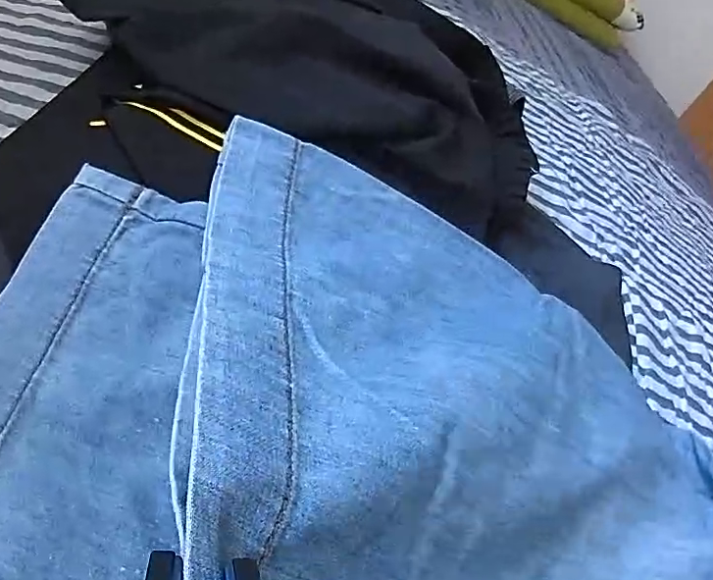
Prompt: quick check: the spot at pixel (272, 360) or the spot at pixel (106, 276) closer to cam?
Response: the spot at pixel (272, 360)

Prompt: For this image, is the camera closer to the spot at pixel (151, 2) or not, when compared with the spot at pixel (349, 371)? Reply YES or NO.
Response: NO

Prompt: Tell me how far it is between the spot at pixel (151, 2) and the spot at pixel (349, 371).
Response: approx 19.5cm

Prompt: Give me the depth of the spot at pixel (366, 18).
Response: 28.0cm or so.

